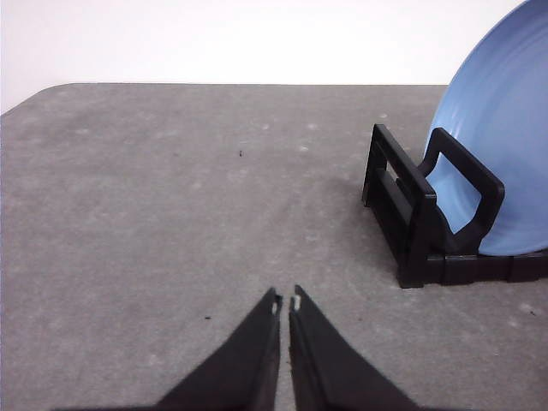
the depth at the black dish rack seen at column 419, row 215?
0.253m.
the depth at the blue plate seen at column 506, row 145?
0.321m.
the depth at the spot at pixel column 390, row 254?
0.317m.
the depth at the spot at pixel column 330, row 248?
0.323m.
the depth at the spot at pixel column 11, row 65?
0.679m.
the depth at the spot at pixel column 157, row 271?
0.298m.
